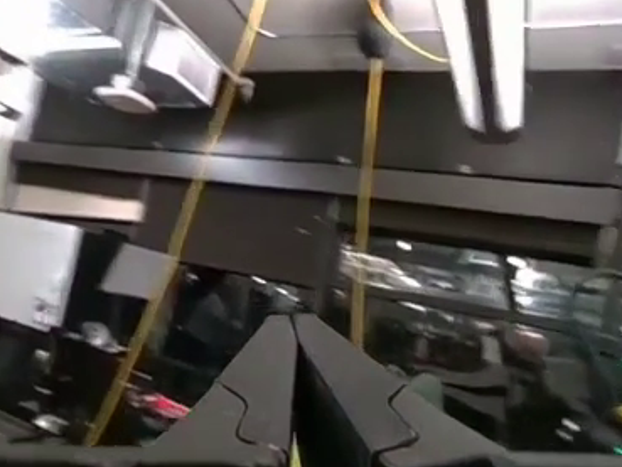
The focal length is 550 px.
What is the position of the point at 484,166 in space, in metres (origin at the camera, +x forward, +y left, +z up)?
(3.406, -1.000, 0.395)

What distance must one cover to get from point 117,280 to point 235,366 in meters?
4.066

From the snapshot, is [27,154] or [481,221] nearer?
[481,221]

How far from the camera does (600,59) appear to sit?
312.9 cm

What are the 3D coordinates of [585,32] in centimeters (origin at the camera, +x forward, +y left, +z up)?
(291.9, -133.0, 98.6)

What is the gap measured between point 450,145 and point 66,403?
260.7 cm

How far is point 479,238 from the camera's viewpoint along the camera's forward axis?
3.389 metres

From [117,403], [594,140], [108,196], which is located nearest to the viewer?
[117,403]

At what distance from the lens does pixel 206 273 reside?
386.9cm

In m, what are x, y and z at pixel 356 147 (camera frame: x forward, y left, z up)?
(3.684, -0.281, 0.563)

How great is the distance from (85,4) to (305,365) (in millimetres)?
3233

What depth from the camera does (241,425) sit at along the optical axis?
0.061 meters

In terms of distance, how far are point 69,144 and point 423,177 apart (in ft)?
9.725

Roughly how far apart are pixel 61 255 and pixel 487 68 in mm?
3475

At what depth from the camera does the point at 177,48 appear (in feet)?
10.781

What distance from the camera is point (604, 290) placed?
124.47 inches

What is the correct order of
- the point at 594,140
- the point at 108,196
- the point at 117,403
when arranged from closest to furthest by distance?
the point at 117,403
the point at 594,140
the point at 108,196

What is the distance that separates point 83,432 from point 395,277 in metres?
2.035

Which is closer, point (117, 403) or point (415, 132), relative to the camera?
point (117, 403)

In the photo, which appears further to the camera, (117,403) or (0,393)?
(0,393)

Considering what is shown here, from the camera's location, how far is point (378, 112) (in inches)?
144.53

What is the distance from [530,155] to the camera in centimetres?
334.0

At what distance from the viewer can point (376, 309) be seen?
3.479 meters
